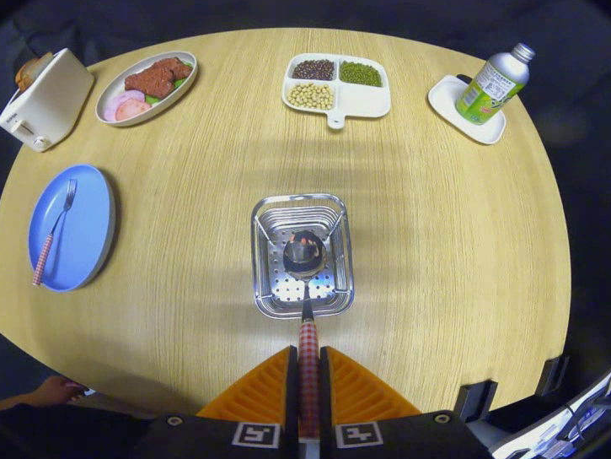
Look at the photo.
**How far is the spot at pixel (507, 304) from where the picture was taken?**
From the viewpoint of this photo, the spot at pixel (507, 304) is 28.0 centimetres away.

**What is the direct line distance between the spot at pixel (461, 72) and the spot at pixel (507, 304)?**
The actual distance between the spot at pixel (461, 72) and the spot at pixel (507, 304) is close to 48.9 centimetres.

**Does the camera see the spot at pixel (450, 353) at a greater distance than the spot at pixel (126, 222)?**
nope

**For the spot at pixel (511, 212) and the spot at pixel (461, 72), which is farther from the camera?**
Of the pair the spot at pixel (511, 212) and the spot at pixel (461, 72), the one farther out is the spot at pixel (461, 72).

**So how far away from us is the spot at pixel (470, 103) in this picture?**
In camera coordinates, the spot at pixel (470, 103) has a depth of 31.4 centimetres.

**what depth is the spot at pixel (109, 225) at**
The distance between the lens and the spot at pixel (109, 225) is 28.6 centimetres.

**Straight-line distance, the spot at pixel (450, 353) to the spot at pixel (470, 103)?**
As the crow flies, the spot at pixel (450, 353) to the spot at pixel (470, 103) is 39.6 centimetres.

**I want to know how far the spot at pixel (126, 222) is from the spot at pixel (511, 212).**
A string stretched from the spot at pixel (126, 222) to the spot at pixel (511, 212) would measure 53.7 centimetres.

